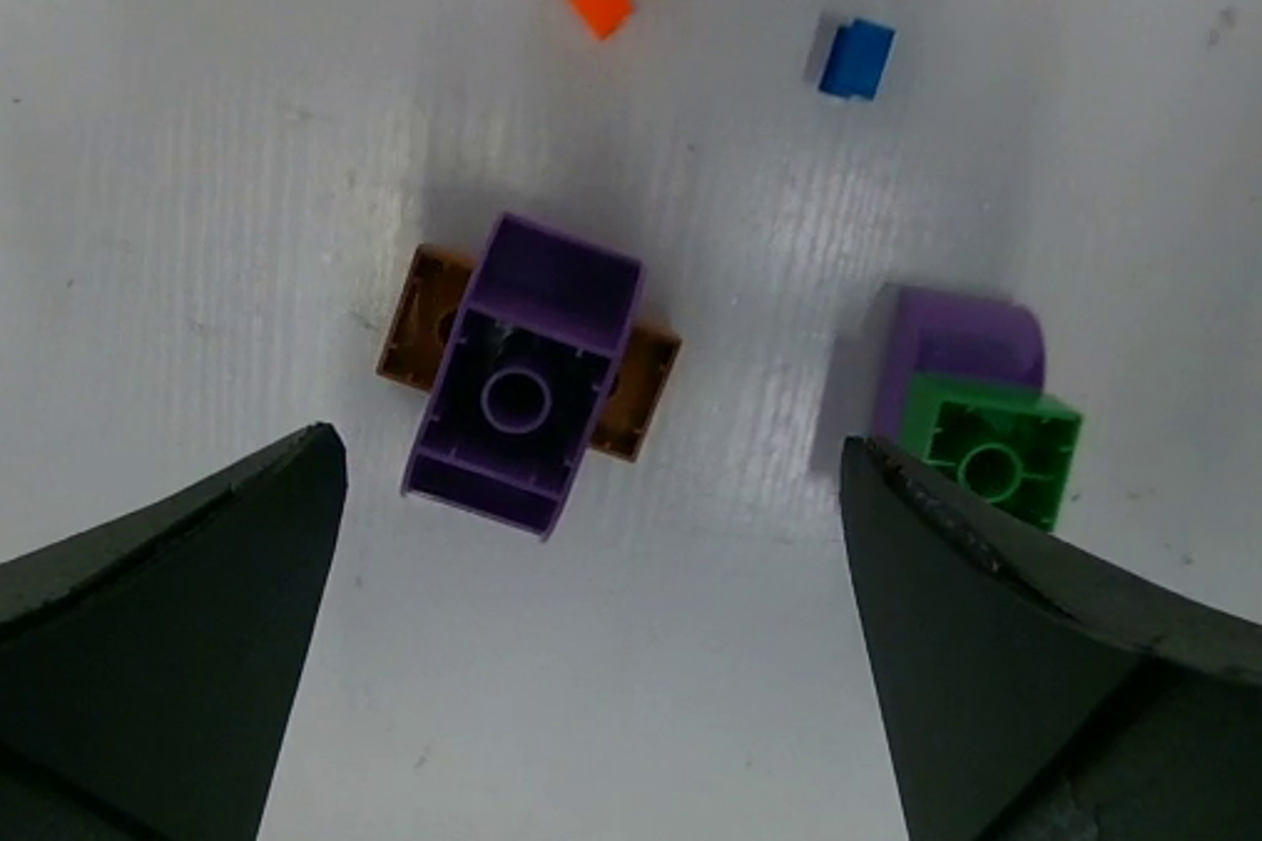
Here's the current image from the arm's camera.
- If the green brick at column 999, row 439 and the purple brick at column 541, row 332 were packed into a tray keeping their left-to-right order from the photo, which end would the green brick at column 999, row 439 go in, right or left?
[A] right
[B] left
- A
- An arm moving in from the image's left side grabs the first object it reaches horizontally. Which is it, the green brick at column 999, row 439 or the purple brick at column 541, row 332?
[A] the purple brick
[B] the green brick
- A
